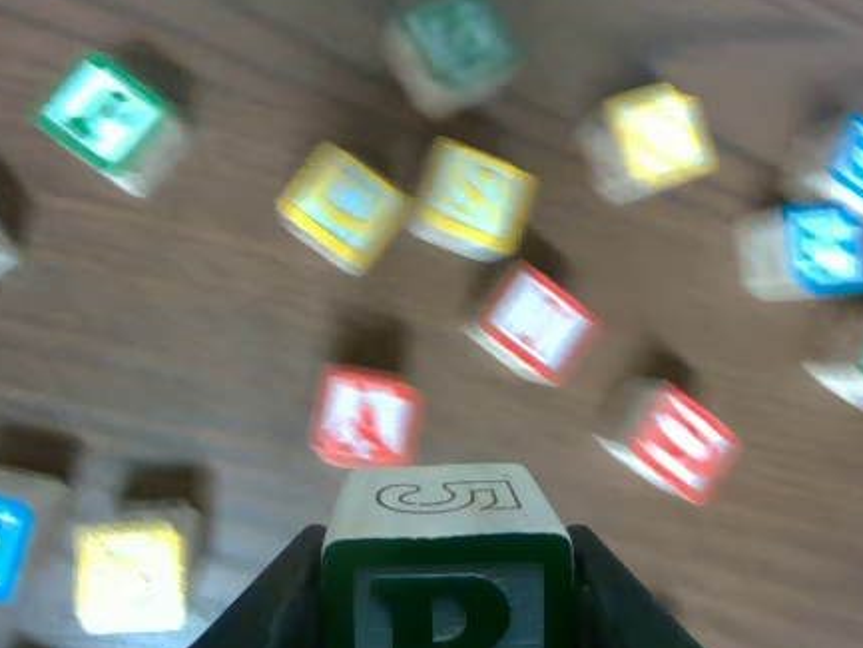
Starting at the camera, which would the arm touch after the longer straight move, the yellow cube at 341,206 or the green block at 447,553?
The yellow cube.
Which way should a wrist camera swing, right or left, to re-center its view from the yellow-topped cube at 134,553 to the yellow cube at 341,206?
Right.
If you sort the yellow cube at 341,206 and the yellow-topped cube at 134,553 by negative x ascending, which is at index 0, the yellow-topped cube at 134,553 or the yellow cube at 341,206?
The yellow cube.
Would the yellow-topped cube at 134,553 need a longer hook than the green block at 447,553 to pull it in to the camera?
Yes.
